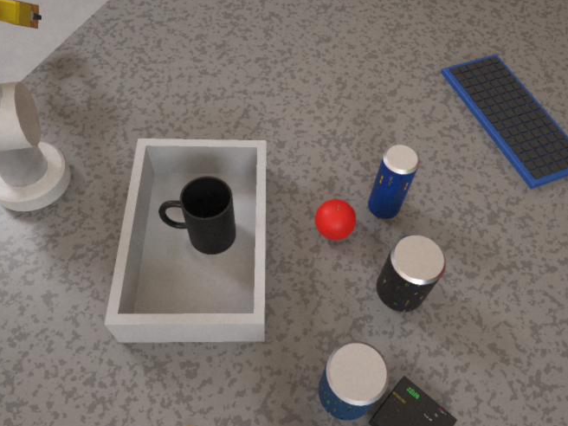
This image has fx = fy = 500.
### What's the depth to the spot at (152, 116)?
A) 47 cm
B) 91 cm
C) 349 cm
D) 178 cm
B

### What's the distance to the spot at (540, 84) from the camera position?
A) 99 cm
B) 46 cm
C) 215 cm
A

### In three-dimensional space, how far apart are the keyboard at (515, 121) and the can at (352, 380)?
A) 101 cm
B) 61 cm
B

### Estimate how far from the lens the can at (352, 380) is.
A) 57 cm
B) 33 cm
C) 19 cm
A

### Report the depth difference of the spot at (183, 242) with respect to the spot at (482, 425).
A) 8 cm
B) 12 cm
B

